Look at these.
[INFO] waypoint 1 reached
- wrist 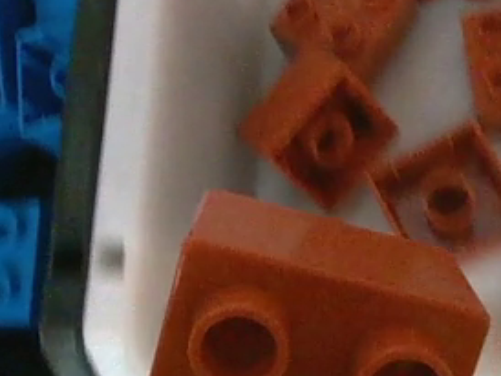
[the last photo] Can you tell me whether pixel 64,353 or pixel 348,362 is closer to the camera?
pixel 348,362
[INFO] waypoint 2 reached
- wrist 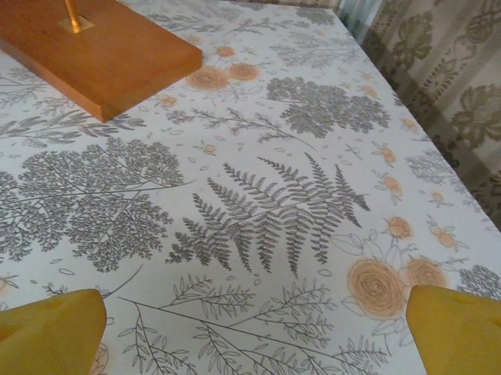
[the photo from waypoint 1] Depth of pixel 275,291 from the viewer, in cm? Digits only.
7.4
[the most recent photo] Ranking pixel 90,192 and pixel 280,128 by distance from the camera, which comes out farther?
pixel 280,128
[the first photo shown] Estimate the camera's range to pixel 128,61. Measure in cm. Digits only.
15.5
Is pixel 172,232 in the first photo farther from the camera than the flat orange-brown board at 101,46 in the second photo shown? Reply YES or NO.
NO
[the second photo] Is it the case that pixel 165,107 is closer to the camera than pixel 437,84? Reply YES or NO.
YES
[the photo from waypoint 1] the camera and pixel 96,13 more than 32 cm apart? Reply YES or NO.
NO
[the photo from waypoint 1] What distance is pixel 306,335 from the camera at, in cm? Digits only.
7.5
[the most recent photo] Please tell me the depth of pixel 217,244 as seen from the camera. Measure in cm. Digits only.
20.2
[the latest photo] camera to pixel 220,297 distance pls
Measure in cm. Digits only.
18.2
